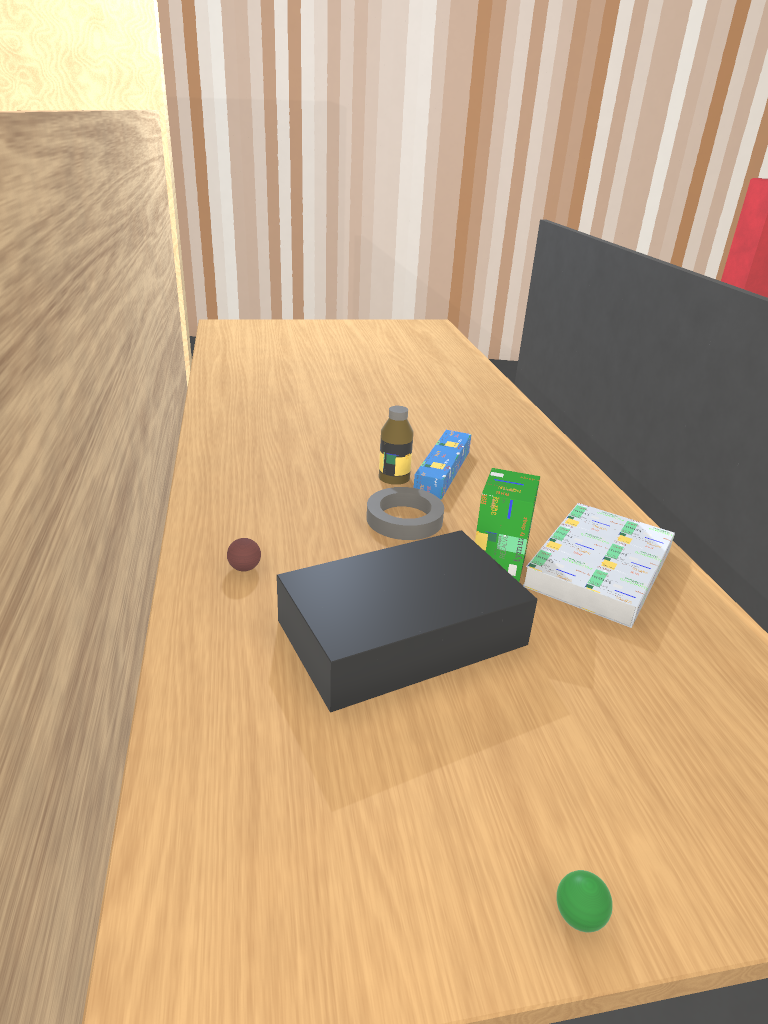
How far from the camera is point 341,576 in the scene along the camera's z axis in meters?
0.749

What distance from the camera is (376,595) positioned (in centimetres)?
72.2

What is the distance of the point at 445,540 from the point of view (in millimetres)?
824

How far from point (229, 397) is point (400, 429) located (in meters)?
0.490

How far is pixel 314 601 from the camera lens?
2.323ft

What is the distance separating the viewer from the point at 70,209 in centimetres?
71.9

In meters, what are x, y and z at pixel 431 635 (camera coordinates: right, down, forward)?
(0.048, 0.125, 0.679)

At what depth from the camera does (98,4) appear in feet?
5.232

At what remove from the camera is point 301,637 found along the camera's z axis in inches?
27.75

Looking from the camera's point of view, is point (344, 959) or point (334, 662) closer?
point (344, 959)

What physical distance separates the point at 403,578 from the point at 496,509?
0.156 metres

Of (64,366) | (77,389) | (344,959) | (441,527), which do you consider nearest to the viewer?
(344,959)

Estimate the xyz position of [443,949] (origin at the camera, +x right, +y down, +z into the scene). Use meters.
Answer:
(0.043, 0.313, 0.481)

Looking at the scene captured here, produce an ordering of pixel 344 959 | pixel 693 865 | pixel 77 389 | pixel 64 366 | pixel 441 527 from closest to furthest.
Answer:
1. pixel 344 959
2. pixel 693 865
3. pixel 64 366
4. pixel 77 389
5. pixel 441 527

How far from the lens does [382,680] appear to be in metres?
0.678

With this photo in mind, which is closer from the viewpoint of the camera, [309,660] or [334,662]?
[334,662]

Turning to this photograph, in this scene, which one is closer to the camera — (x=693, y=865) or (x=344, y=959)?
(x=344, y=959)

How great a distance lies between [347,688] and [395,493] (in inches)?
16.12

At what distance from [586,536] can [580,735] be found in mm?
331

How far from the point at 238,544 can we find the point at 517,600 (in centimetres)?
35.0

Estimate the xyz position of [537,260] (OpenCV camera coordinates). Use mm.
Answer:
(446, -731, 1955)

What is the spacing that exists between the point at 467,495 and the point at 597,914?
26.32 inches

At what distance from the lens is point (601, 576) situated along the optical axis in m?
0.837
